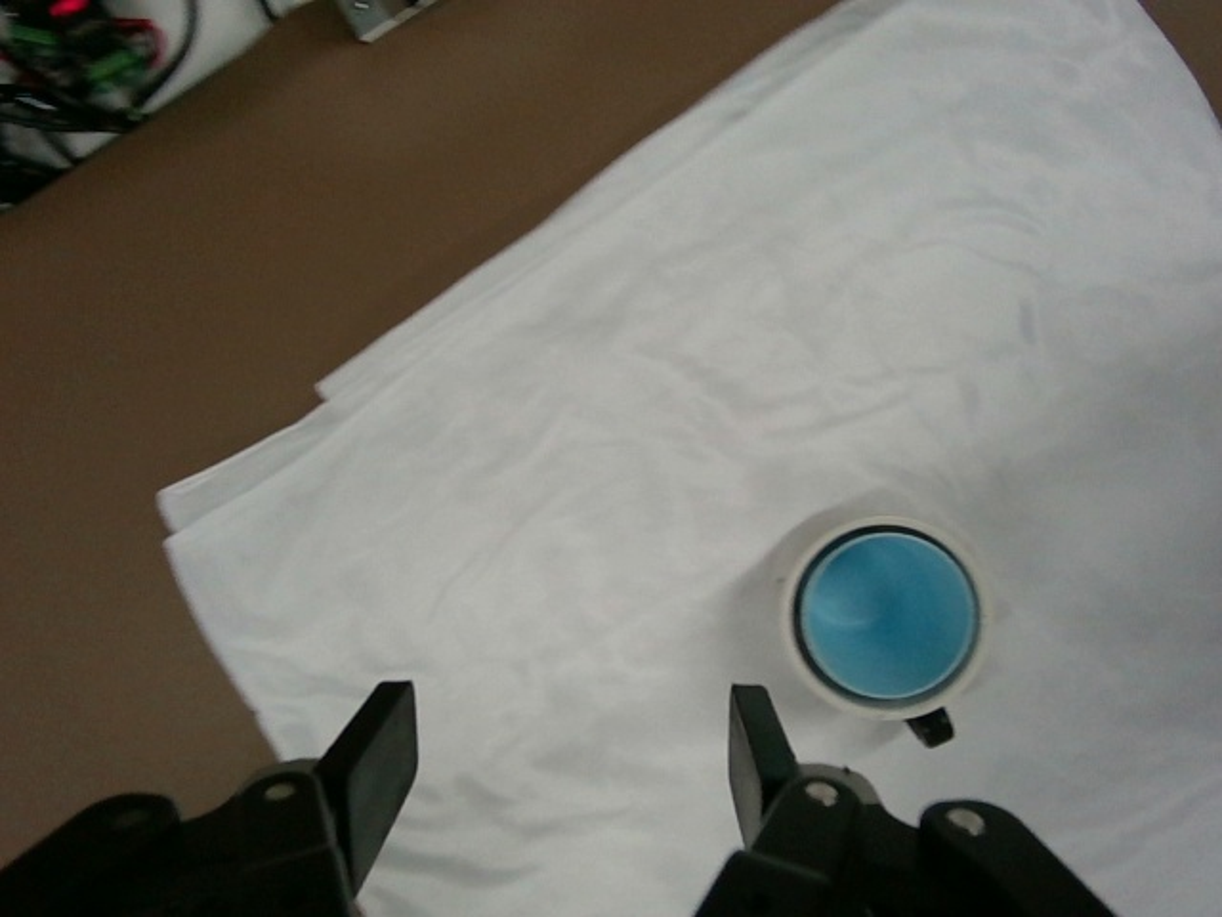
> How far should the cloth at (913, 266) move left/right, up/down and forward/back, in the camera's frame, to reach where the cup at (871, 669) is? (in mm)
left: 48 mm / down: 212 mm / back: 68 mm
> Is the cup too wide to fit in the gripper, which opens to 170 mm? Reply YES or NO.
NO
